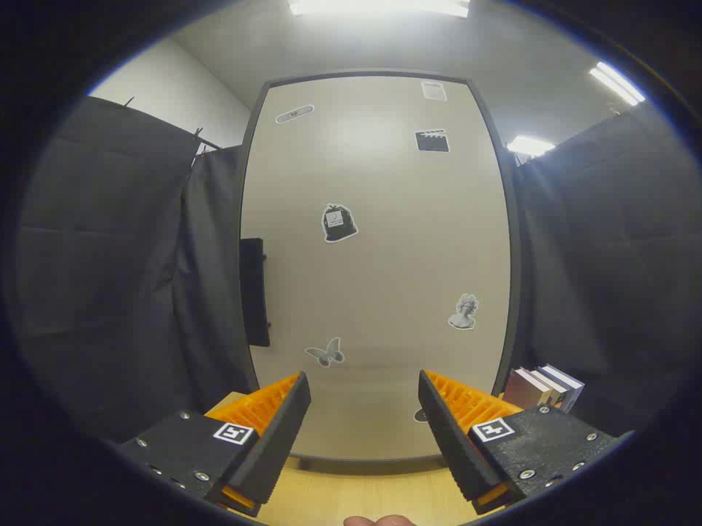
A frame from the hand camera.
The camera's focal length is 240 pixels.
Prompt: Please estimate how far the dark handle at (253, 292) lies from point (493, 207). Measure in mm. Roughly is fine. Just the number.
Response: 321

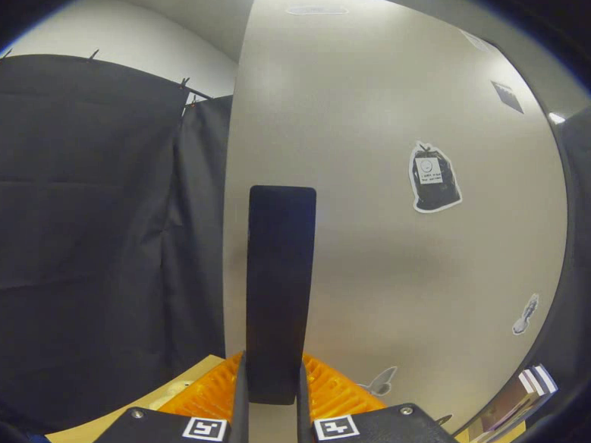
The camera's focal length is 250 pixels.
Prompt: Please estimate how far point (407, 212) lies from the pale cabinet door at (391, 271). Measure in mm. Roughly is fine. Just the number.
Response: 44

